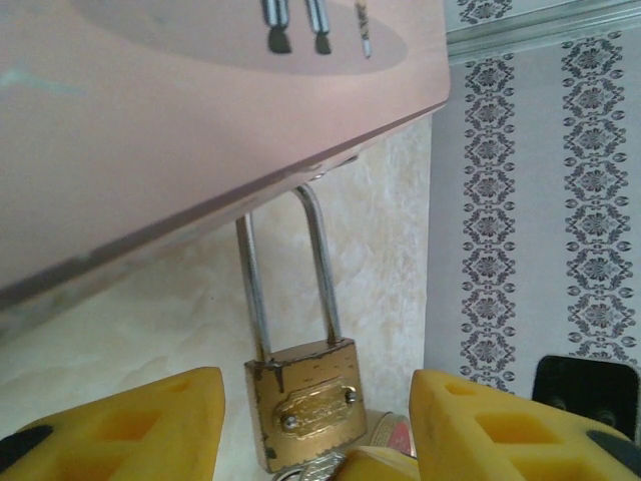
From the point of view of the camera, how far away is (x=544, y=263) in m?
0.536

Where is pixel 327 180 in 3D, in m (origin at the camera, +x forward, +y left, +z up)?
(0.264, -0.009, 0.042)

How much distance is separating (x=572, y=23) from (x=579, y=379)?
61.6 centimetres

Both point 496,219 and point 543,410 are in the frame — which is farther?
point 496,219

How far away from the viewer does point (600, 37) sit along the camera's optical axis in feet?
1.818

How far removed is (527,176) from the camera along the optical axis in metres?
0.566

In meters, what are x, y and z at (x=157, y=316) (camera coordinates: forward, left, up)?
(0.140, 0.056, -0.026)

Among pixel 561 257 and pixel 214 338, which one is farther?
pixel 561 257

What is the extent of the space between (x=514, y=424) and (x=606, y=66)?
0.664 meters

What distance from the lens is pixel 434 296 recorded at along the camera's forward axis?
0.593m

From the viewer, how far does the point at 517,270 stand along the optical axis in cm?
54.9

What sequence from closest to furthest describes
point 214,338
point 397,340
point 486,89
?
point 214,338 < point 397,340 < point 486,89

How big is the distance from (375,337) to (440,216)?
0.325 meters

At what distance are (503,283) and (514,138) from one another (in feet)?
0.709

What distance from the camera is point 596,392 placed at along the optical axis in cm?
14.0

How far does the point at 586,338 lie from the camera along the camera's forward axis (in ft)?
1.634

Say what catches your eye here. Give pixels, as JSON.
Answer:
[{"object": "shackle", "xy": [326, 261]}]

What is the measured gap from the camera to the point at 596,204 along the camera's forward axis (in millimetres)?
520
